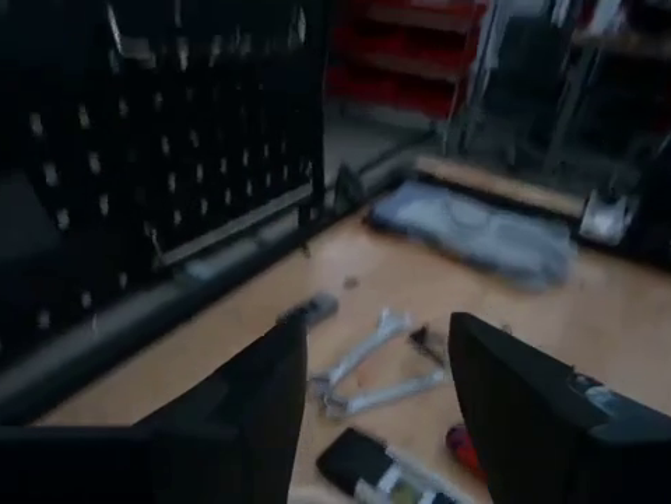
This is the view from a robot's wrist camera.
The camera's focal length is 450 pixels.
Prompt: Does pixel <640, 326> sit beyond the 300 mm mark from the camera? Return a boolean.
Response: True

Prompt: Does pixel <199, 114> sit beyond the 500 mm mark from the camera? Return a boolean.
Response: False

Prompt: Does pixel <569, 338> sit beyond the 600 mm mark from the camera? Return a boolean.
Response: False

